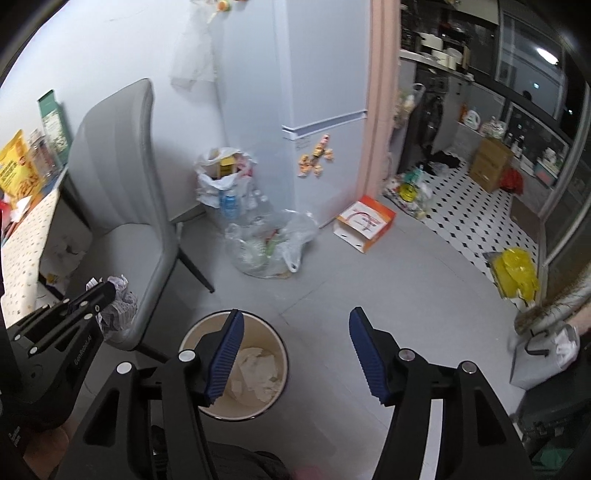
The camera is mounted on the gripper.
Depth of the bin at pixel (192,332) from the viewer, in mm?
452 millimeters

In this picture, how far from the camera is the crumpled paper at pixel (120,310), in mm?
162 millimeters

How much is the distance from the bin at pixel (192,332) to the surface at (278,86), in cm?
74.4 centimeters

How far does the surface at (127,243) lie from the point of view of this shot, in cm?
60.0 centimeters

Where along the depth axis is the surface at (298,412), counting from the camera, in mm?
674 millimeters

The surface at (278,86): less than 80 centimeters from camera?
yes

